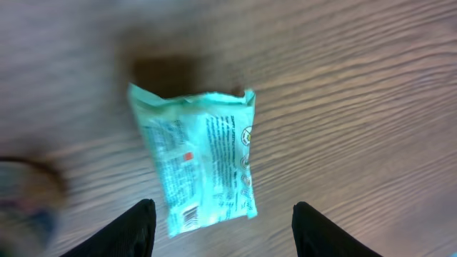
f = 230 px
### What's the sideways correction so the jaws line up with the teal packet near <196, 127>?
1.9 centimeters to the left

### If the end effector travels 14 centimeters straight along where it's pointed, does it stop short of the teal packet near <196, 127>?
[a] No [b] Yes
[a] No

